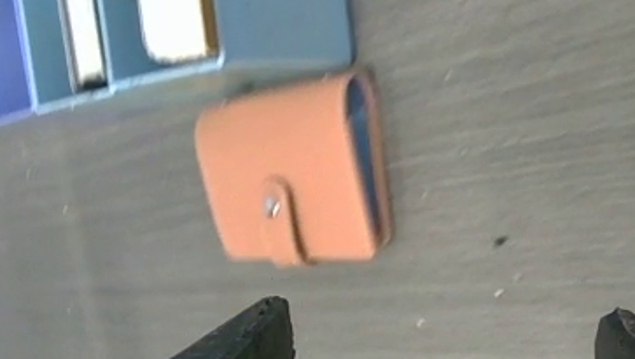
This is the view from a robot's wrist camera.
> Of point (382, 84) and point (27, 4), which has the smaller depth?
Point (382, 84) is closest.
